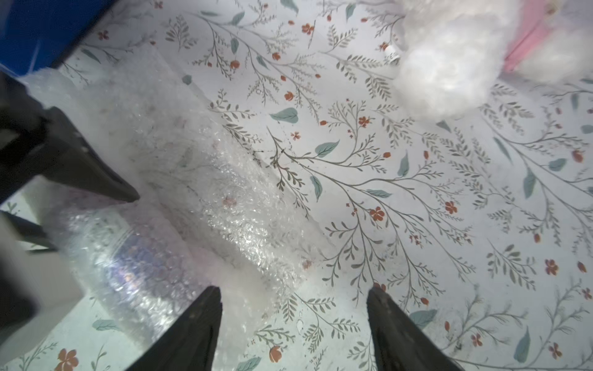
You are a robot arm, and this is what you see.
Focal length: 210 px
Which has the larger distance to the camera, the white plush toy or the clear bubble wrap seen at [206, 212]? clear bubble wrap
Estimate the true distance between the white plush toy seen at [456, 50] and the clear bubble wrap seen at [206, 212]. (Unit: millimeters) 252
